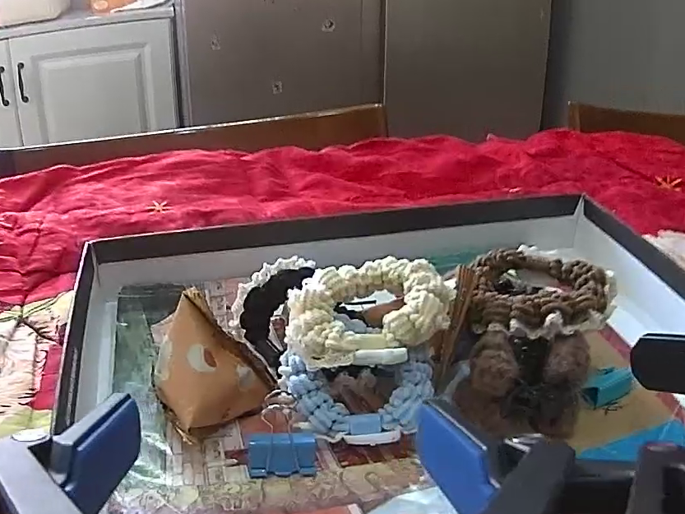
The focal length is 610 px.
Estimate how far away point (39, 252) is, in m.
0.391
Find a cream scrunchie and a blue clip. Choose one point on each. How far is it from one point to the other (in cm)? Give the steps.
Cream scrunchie: at (317, 334), depth ≈ 24.2 cm
Blue clip: at (271, 453), depth ≈ 22.8 cm
Offset across the image ≈ 4.8 cm
Depth offset = 24.2 - 22.8 = 1.4 cm
Total distance = sqrt(offset across the image^2 + depth offset^2) = sqrt(4.8^2 + 1.4^2) = 5.0 cm
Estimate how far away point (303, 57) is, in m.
1.315
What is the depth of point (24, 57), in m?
1.501
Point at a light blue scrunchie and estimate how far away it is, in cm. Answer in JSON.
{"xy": [307, 386], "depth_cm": 24.0}
